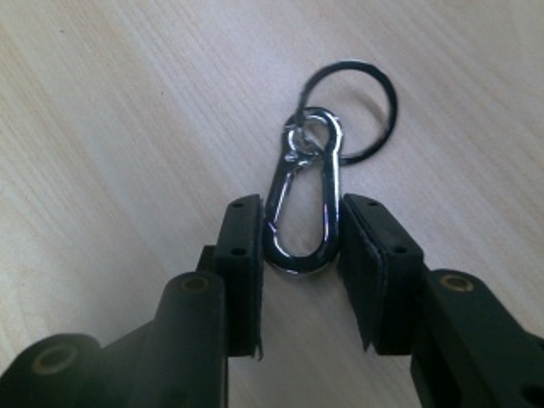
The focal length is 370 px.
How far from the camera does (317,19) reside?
0.119 m

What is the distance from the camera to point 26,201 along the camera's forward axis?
4.56 inches

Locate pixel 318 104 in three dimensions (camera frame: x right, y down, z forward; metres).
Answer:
(0.015, -0.031, 0.117)

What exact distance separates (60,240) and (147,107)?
5.0cm

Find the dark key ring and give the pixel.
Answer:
(352,109)

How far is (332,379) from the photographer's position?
109 millimetres

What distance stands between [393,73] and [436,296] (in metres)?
0.078

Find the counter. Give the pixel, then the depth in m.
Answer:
(63,128), 0.118 m

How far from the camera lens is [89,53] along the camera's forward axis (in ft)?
0.394

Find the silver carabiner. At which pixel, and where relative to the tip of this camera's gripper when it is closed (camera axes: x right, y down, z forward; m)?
(301, 204), offset (0.001, -0.006, 0.000)

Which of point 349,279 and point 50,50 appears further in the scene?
point 50,50

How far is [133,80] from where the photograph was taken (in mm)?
119

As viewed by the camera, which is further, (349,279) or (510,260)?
(510,260)

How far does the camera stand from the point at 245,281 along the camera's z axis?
7.2 centimetres

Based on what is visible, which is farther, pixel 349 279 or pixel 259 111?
pixel 259 111

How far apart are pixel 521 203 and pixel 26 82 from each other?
0.531ft

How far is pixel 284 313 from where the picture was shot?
0.365 feet

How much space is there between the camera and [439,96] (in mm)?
116

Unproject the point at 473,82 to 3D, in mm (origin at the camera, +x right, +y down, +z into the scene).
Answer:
(64, -38, 116)

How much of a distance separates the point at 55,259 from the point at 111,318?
0.084 feet
